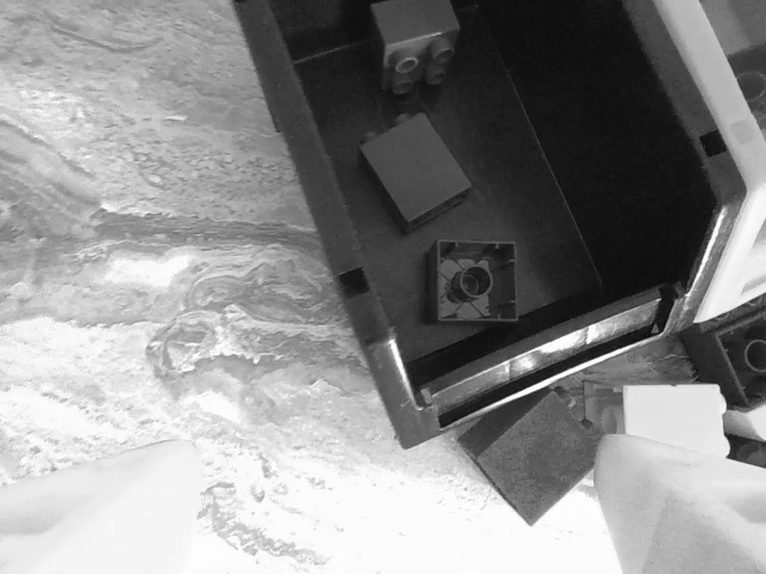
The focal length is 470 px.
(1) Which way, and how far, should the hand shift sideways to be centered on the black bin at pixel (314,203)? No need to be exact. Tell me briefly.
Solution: Best guess: 2 cm to the left.
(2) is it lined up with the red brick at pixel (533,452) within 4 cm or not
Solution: No
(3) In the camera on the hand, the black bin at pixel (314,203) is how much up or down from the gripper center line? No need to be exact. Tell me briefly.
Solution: Target offset 4 cm up.
